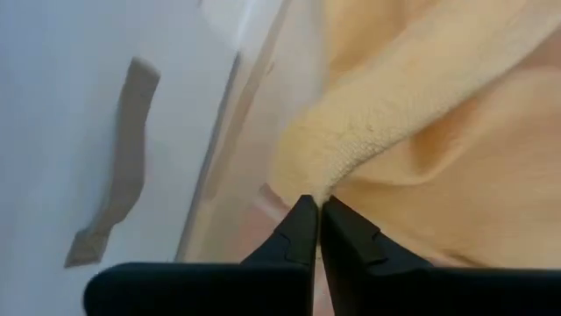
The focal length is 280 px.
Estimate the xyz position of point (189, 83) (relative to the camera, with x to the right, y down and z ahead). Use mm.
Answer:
(-83, -68, 252)

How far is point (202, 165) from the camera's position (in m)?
0.29

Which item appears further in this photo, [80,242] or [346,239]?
[80,242]

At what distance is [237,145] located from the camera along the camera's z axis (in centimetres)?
28.8

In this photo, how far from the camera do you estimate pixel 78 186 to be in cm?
17.9

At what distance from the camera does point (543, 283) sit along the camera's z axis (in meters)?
0.03

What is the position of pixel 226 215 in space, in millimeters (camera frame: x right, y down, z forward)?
(-55, 54, 279)

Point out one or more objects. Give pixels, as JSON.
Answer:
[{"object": "towel", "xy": [320, 179]}]

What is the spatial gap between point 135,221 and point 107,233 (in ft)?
0.08

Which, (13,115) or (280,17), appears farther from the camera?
(280,17)

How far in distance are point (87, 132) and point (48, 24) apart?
61 mm

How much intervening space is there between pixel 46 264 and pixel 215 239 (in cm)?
13.4

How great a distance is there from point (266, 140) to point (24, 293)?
20.1cm

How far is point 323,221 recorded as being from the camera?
0.292ft

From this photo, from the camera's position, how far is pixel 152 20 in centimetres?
20.3

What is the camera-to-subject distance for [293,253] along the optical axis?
0.208 ft

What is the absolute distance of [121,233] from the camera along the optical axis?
218mm

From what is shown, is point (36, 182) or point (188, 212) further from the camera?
point (188, 212)
